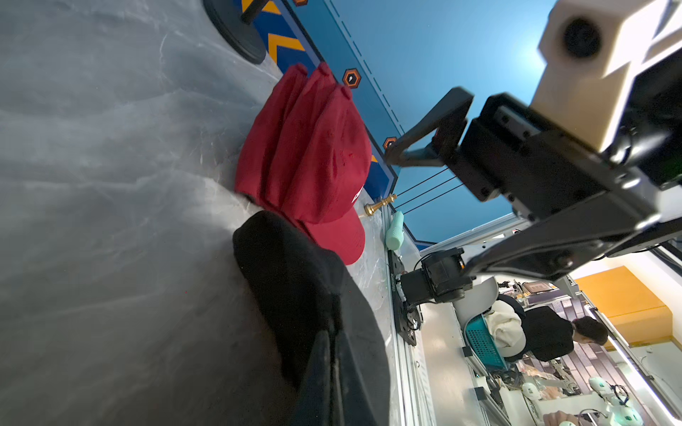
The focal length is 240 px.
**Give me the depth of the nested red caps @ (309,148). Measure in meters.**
0.250 m

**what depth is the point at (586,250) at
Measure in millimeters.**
140 mm

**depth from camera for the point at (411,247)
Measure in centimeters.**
82.3 cm

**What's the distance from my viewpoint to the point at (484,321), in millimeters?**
1133 mm

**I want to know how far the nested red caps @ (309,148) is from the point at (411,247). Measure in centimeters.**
66.9 cm

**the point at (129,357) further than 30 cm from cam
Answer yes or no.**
No

